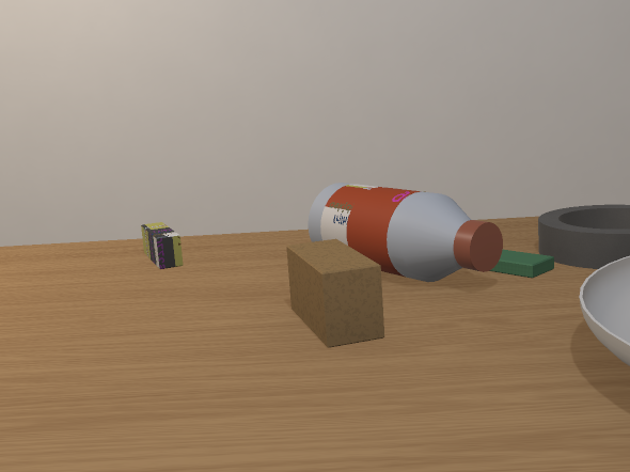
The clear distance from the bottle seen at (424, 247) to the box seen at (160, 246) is 101 mm.
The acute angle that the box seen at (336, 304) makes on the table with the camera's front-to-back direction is 15°.
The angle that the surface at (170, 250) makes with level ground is 90°.
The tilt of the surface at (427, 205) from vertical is 54°.
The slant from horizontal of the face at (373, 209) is 49°.
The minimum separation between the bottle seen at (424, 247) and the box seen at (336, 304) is 40 mm.
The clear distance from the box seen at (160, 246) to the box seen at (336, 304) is 156 mm.
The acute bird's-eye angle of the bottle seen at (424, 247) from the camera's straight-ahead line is 36°.
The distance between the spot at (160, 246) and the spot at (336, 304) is 230 mm.
